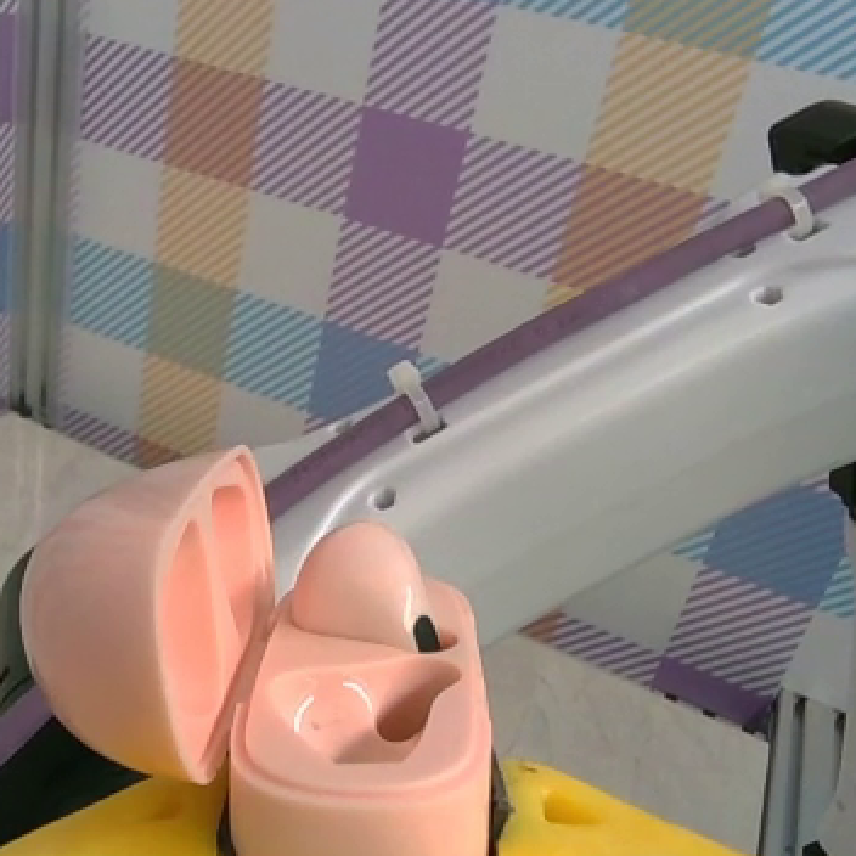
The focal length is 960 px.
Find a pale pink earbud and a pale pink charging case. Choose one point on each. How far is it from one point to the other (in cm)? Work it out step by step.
Pale pink earbud: pixel (358, 592), depth ~ 8.7 cm
Pale pink charging case: pixel (164, 652), depth ~ 6.5 cm
Gap in the image plane ~ 1.3 cm
Depth gap = 8.7 - 6.5 = 2.2 cm
Straight-line distance = sqrt(gap in the image plane**2 + depth gap**2) = sqrt(1.3**2 + 2.2**2) = 2.6 cm
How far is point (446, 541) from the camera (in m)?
0.200
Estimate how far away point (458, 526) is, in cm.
19.9
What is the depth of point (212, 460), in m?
0.086
